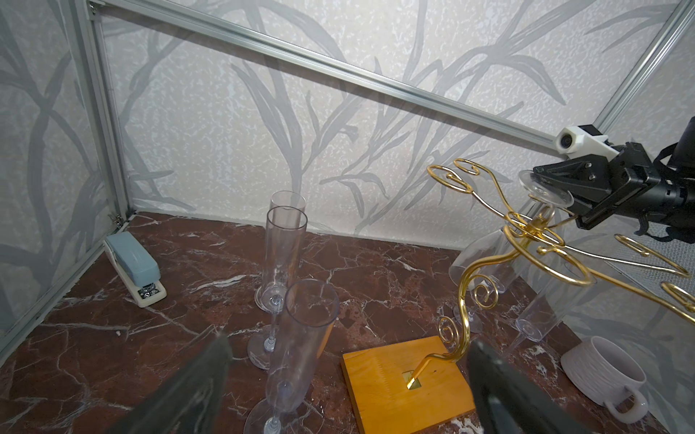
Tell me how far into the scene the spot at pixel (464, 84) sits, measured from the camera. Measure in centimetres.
59.7 centimetres
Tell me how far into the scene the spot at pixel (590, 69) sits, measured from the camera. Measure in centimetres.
63.3 centimetres
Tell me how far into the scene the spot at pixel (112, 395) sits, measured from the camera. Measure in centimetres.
30.5 centimetres
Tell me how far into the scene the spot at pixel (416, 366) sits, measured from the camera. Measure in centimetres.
42.6 centimetres
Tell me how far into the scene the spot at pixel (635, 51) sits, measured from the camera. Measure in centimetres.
62.8 centimetres
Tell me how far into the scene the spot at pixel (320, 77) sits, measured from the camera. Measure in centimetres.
53.3 centimetres
